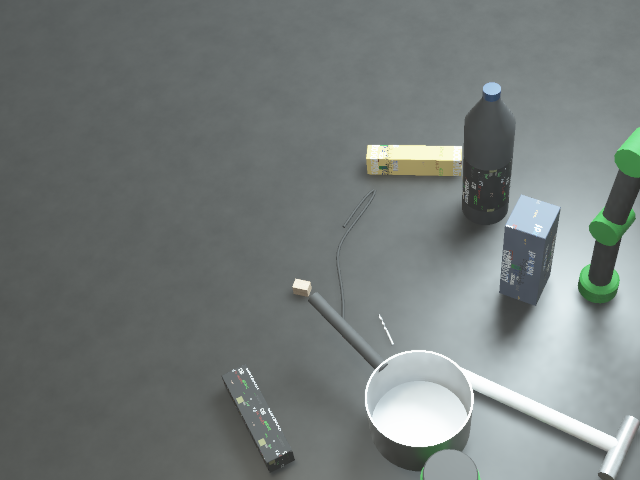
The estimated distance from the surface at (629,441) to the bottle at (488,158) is 1.7 ft.
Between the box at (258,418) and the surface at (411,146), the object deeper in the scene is the surface at (411,146).
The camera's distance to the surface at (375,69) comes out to 6.9 ft.
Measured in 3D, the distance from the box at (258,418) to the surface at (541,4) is 3.9 ft.
